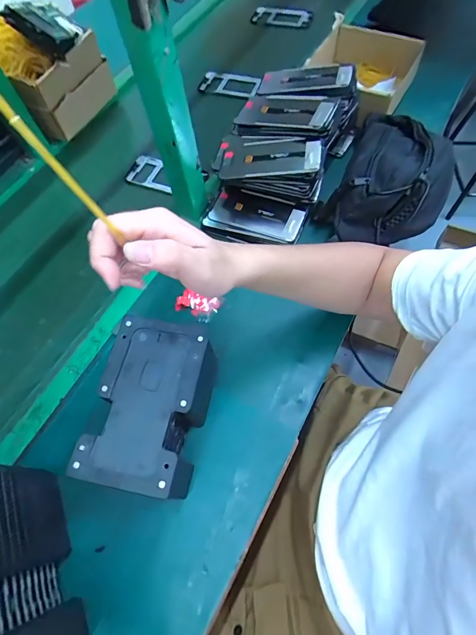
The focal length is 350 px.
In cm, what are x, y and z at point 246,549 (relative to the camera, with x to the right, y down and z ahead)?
(0.9, 26.3, 40.0)

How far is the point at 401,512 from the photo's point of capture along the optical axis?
1.131 feet

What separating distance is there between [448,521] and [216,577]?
25.5 centimetres

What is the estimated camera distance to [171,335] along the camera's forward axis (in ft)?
1.416

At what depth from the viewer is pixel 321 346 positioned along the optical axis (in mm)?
493

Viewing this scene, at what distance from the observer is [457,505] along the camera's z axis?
266mm

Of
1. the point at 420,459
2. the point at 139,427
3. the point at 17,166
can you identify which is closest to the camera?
the point at 420,459

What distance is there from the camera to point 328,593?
0.428m

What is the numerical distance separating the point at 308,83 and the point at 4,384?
690mm

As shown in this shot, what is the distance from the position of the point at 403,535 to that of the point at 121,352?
0.351m

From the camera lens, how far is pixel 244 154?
22.36 inches

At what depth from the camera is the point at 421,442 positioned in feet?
1.080

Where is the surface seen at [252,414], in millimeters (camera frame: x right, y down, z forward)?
(19, 129, 469)

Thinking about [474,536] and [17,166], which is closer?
[474,536]

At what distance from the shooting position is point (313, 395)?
475mm

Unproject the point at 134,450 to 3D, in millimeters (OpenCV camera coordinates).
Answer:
(-111, 142, 378)

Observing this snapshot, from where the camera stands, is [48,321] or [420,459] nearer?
[420,459]

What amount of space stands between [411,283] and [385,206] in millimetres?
191

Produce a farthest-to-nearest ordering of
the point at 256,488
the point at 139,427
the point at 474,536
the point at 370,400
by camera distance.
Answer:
the point at 370,400, the point at 256,488, the point at 139,427, the point at 474,536

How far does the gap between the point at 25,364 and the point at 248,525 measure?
40.2 cm

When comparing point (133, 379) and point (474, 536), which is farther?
point (133, 379)

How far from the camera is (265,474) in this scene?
0.435 meters

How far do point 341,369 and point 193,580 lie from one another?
74.2 centimetres
